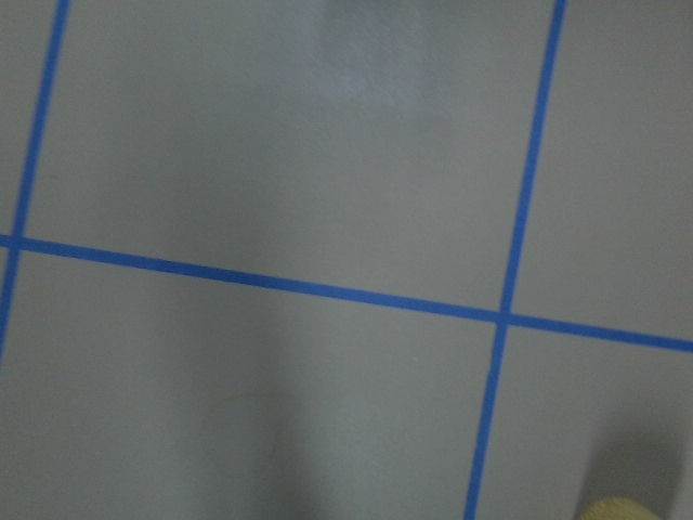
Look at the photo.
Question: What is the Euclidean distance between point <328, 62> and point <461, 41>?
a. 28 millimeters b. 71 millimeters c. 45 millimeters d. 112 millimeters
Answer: d.

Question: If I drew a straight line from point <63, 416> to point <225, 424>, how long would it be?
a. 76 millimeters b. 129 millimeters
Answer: b.

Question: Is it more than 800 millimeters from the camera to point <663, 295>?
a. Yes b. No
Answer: b.

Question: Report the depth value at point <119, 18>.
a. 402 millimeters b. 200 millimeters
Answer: a.

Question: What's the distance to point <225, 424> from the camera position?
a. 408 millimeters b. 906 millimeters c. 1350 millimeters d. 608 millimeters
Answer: a.

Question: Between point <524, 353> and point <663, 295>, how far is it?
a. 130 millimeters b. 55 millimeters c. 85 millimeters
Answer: a.

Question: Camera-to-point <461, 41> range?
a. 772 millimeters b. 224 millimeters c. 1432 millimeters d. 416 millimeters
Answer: d.

